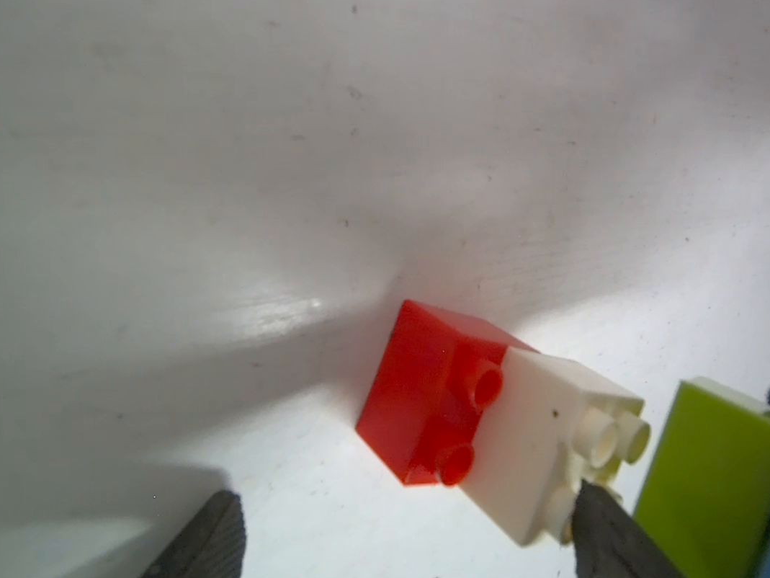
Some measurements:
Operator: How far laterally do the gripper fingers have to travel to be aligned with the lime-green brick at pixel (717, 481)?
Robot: right 5.6 centimetres
